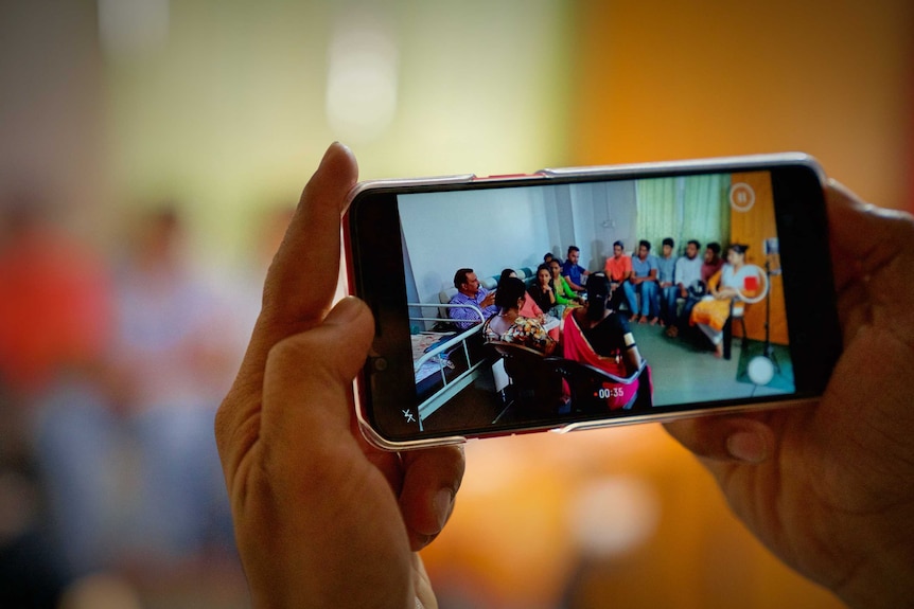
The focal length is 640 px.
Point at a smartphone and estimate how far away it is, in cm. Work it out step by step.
Location: (611, 319)
Opposite edges: (378, 319), (831, 272)
Size in the image = sqrt((831 - 378)**2 + (319 - 272)**2) = 455 px
Actual size ~ 14.0 cm
Depth = focal length * actual size / size in the image = 640 * 14.0 / 455 = 19.7 cm
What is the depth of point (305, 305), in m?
0.177
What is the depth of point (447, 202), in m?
0.192
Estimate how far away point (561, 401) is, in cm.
19.6
